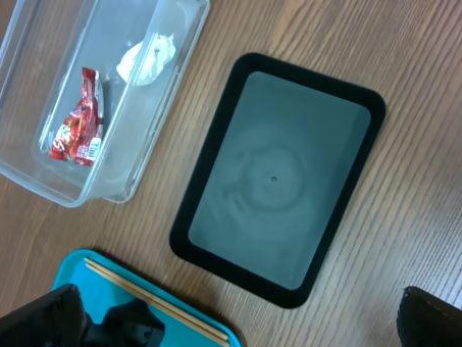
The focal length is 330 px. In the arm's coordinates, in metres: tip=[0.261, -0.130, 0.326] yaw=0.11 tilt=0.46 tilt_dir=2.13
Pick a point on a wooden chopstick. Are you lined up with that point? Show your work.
Wooden chopstick: at (197, 325)
Where the gripper would land: (295, 206)
Offset right in the image ≈ -0.130 m
Offset up in the image ≈ -0.166 m
Image right, in the arm's axes = (cos(yaw), sin(yaw)) = (cos(0.11), sin(0.11)) = (0.994, 0.110)
Image up, in the arm's axes = (-sin(yaw), cos(yaw)) = (-0.110, 0.994)
Move = offset right · image right + offset up · image up = -0.130 · (0.994, 0.110) + (-0.166) · (-0.110, 0.994) = (-0.111, -0.179) m
Goal = tip + move = (0.261, -0.130) + (-0.111, -0.179) = (0.150, -0.309) m
Distance to move = √((-0.111)² + (-0.179)²) = 0.211 m
Lined up (within 0.02 m)? 0.211 ≥ 0.02, so no
